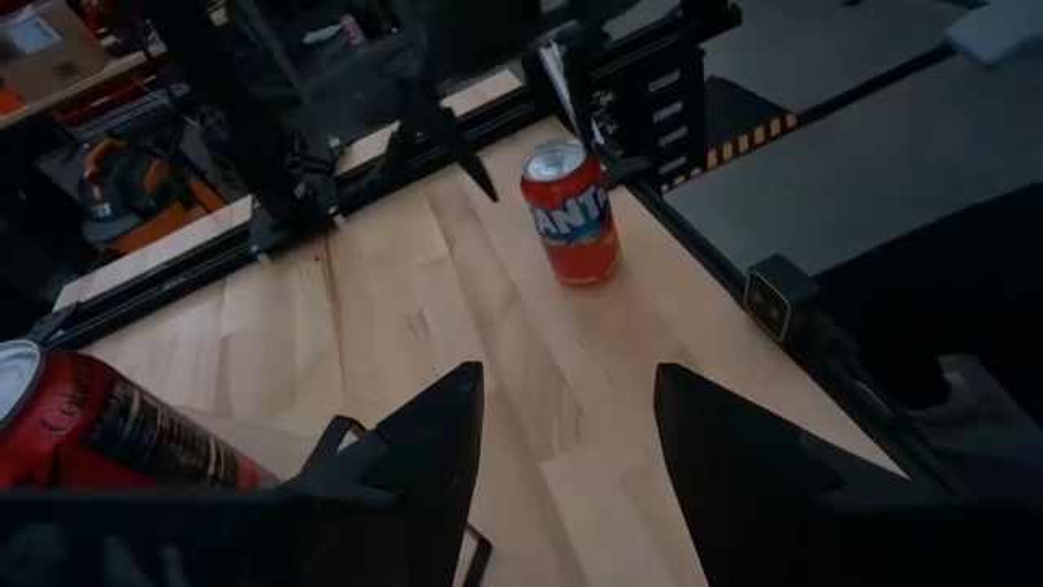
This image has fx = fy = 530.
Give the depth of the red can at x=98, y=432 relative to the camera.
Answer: 15.7 cm
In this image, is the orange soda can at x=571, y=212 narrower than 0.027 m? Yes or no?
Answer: no
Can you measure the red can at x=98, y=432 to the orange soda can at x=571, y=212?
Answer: 31.5 cm
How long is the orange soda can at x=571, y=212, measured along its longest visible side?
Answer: 12.4 cm
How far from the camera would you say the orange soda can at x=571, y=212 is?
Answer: 40.4 cm
